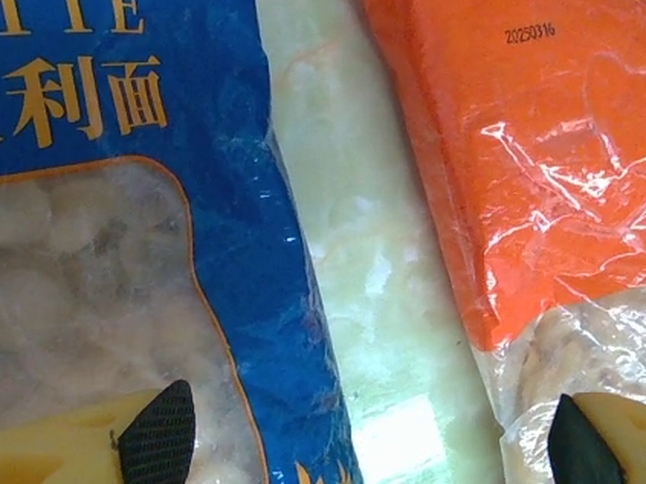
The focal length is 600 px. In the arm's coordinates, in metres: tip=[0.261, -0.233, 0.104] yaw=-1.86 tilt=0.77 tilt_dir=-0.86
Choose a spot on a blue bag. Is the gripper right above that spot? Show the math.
Blue bag: pixel (46, 212)
Going straight down, the gripper lands at: (261, 340)
Gap right in the image ≈ -0.049 m
Gap up in the image ≈ 0.028 m
Image right, in the arm's axes = (cos(yaw), sin(yaw)) = (cos(-1.86), sin(-1.86)) = (-0.285, -0.958)
Image up, in the arm's axes = (-sin(yaw), cos(yaw)) = (0.958, -0.285)
Move = gap right × image right + gap up × image up = -0.049 × (-0.285, -0.958) + 0.028 × (0.958, -0.285) = (0.041, 0.039) m
New position = tip + move = (0.261, -0.233) + (0.041, 0.039) = (0.302, -0.194) m
Distance to move = √(0.041² + 0.039²) = 0.057 m
Lined up (within 0.02 m)? 0.057 ≥ 0.02, so no
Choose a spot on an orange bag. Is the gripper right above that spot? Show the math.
Orange bag: pixel (596, 90)
Going straight down, the gripper lands at: (261, 340)
Gap right in the image ≈ 0.096 m
Gap up in the image ≈ 0.072 m
Image right, in the arm's axes = (cos(yaw), sin(yaw)) = (cos(-1.86), sin(-1.86)) = (-0.285, -0.958)
Image up, in the arm's axes = (-sin(yaw), cos(yaw)) = (0.958, -0.285)
Move = gap right × image right + gap up × image up = 0.096 × (-0.285, -0.958) + 0.072 × (0.958, -0.285) = (0.042, -0.112) m
New position = tip + move = (0.261, -0.233) + (0.042, -0.112) = (0.303, -0.345) m
Distance to move = √(0.042² + (-0.112)²) = 0.120 m
Lined up (within 0.02 m)? 0.120 ≥ 0.02, so no
